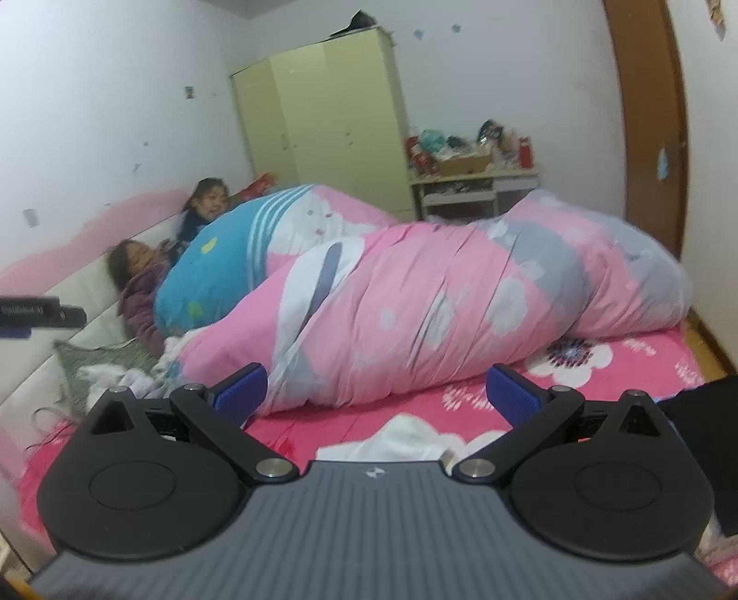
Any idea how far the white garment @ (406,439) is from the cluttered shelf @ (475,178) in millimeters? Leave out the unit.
1689
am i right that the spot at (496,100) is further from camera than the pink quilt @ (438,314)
Yes
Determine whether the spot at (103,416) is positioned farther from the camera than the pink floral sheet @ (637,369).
No
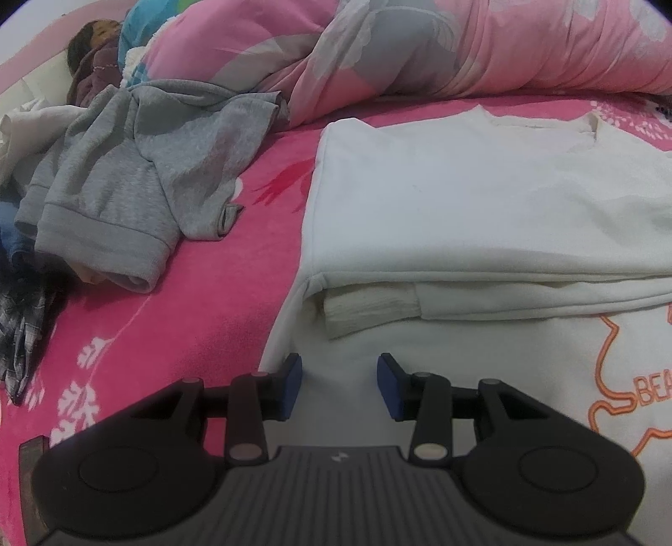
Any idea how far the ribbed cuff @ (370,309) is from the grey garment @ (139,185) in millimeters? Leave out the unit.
253
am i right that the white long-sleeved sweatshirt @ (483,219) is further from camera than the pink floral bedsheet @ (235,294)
No
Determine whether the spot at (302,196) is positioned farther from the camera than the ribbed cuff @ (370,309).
Yes
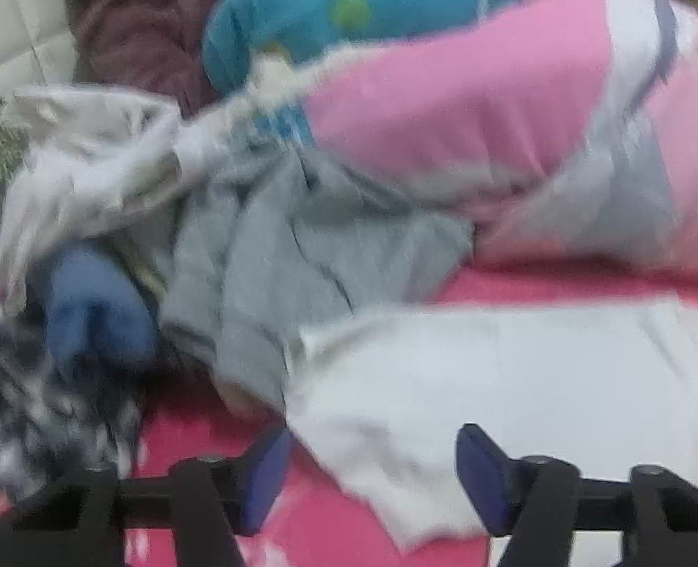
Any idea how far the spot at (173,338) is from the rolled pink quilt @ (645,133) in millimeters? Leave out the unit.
490
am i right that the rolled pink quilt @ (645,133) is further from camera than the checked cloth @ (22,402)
Yes
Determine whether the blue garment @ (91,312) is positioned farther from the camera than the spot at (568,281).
No
